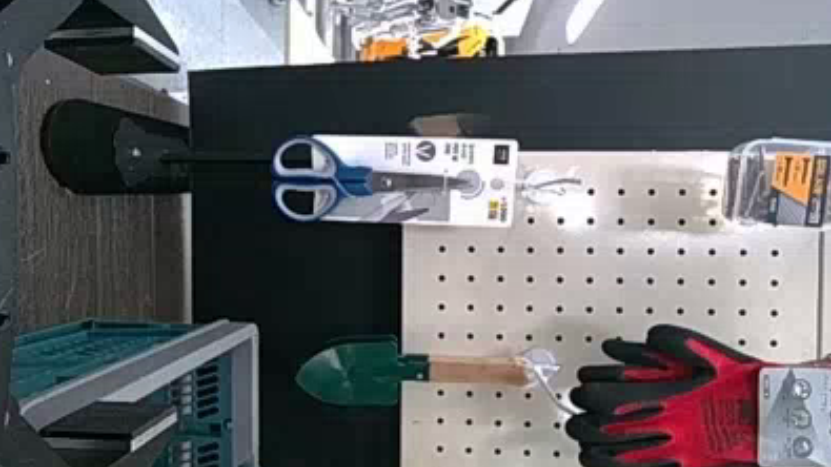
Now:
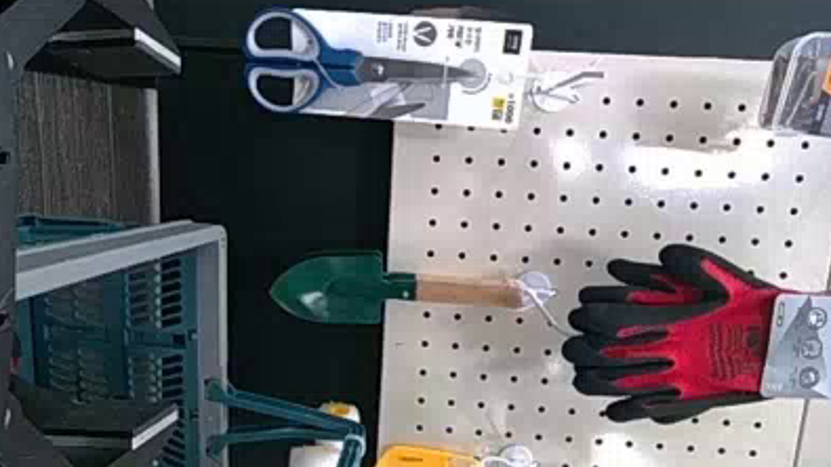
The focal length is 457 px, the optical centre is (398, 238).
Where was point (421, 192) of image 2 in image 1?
[430, 280]
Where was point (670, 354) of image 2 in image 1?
[667, 428]
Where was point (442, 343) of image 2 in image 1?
[457, 420]
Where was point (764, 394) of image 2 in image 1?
[762, 464]
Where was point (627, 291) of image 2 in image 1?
[622, 369]
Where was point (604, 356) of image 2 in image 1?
[605, 433]
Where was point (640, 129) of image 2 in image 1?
[624, 215]
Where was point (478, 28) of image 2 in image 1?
[471, 144]
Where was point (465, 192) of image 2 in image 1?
[470, 278]
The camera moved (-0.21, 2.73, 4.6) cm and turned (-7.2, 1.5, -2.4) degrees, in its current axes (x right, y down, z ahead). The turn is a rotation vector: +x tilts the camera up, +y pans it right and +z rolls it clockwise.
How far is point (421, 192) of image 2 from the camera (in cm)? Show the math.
Match in image 1: (430, 280)
Lens distortion: small
Corrected for the turn = (430, 280) rotated by (7.2, -1.5, 2.4) degrees = (417, 223)
Shift in y = 223 - 192 = 31 px
Pixels from centre = 223 - 238 = -15 px
Depth = (focal length * move down - pixels from centre * move ahead) / shift = (457 * 2.73 - (-15) * 4.6) / 31 = (1247.61 - (-69)) / 31 = 1316.61 / 31 = 42.5 cm
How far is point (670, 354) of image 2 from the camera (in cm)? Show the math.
Match in image 1: (667, 428)
Lens distortion: small
Corrected for the turn = (667, 428) rotated by (7.2, -1.5, 2.4) degrees = (633, 372)
Shift in x = 633 - 670 = -37 px
Pixels from centre = 633 - 398 = 235 px
Depth = (focal length * move right - pixels from centre * move ahead) / shift = (457 * (-0.21) - 235 * 4.6) / (-37) = (-95.97 - 1081) / (-37) = -1176.97 / (-37) = 31.8 cm
